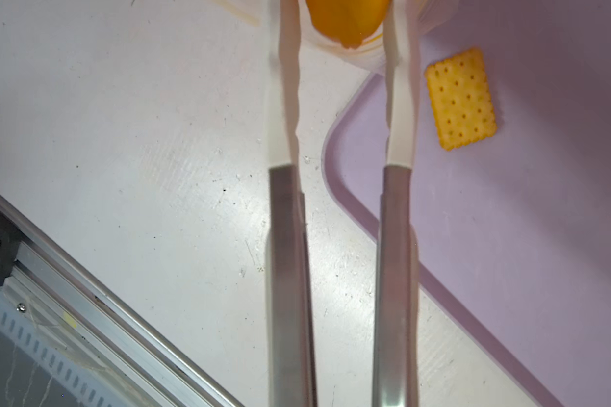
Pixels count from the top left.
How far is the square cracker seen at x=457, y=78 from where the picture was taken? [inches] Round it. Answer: 8 inches
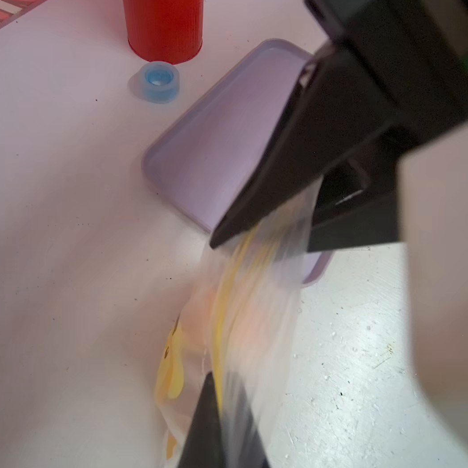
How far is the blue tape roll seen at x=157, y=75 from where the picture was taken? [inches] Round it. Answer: 15 inches
